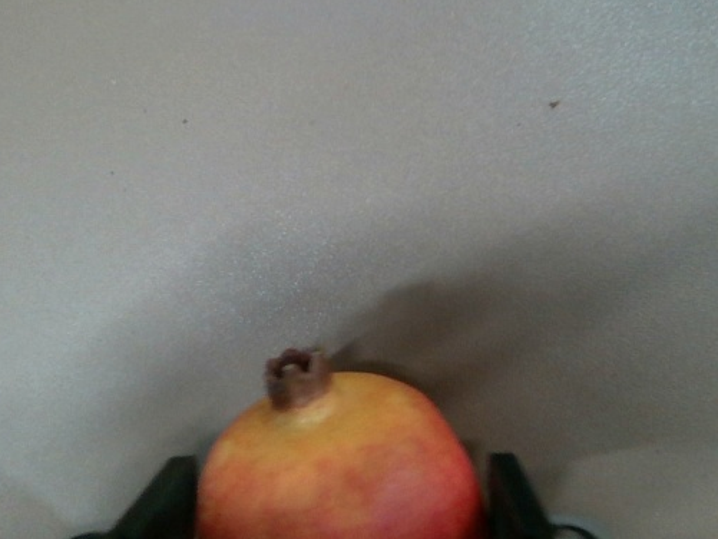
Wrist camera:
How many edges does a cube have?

Twelve

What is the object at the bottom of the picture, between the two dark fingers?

A pomegranate

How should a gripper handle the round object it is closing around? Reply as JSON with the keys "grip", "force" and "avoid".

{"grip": "hold it by both sides around its widest part", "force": "gentle but firm enough that it doesn't slip", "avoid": "pulling on the crown or squeezing hard enough to bruise the skin"}

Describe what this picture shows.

A red and yellow pomegranate with a brown crown sits between two dark gripper fingers over a plain grey surface with a few small specks on it.

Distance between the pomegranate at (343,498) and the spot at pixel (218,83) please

The Euclidean distance from the pomegranate at (343,498) to the spot at pixel (218,83) measures 0.123 m.

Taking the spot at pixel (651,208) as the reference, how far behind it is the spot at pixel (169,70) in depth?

Taking the spot at pixel (651,208) as the reference, the spot at pixel (169,70) is farther away by 0.034 m.

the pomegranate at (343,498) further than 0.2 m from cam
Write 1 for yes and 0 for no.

0

